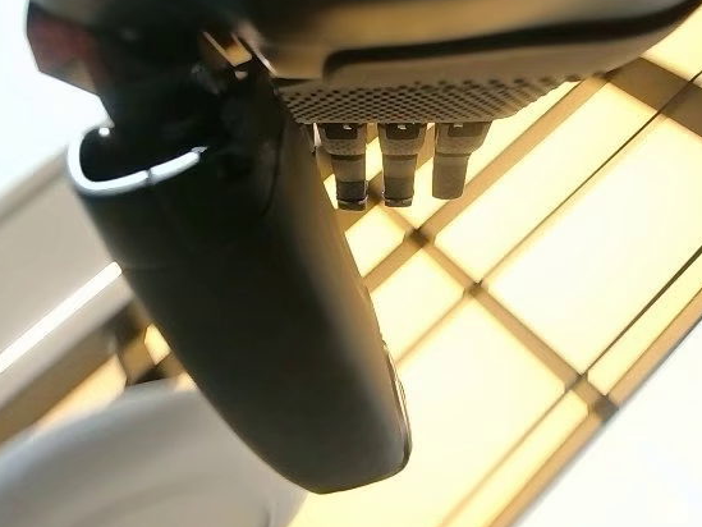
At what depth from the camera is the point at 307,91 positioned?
65 mm

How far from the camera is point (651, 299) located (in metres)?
0.736

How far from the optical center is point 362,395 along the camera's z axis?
0.087 m

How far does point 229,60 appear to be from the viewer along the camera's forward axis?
5.5 cm

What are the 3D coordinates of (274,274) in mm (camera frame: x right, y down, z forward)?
(-13, 2, 64)

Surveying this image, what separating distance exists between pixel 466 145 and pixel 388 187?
4.1 centimetres

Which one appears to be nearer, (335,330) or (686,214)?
(335,330)

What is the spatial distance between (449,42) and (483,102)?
0.066ft

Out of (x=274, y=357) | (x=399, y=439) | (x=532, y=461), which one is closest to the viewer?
(x=274, y=357)

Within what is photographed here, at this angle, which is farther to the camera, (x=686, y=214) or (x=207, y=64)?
(x=686, y=214)

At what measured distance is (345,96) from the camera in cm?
6.7

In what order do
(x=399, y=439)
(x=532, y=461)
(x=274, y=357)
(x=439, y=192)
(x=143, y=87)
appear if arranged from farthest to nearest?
(x=532, y=461) > (x=439, y=192) > (x=399, y=439) > (x=274, y=357) > (x=143, y=87)

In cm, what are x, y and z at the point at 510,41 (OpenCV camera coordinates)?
(2.1, -2.9, 5.0)

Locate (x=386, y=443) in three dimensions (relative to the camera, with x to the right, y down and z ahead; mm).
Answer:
(9, 47, 100)

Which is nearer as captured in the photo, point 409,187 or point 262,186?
point 262,186

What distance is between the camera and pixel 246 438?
3.46 inches

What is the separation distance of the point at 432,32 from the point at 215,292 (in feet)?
0.161

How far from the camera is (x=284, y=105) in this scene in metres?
0.063

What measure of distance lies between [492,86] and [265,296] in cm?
5.0

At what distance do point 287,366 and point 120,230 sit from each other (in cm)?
3.7

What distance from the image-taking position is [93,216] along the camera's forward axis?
0.187 feet

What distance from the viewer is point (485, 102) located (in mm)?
68
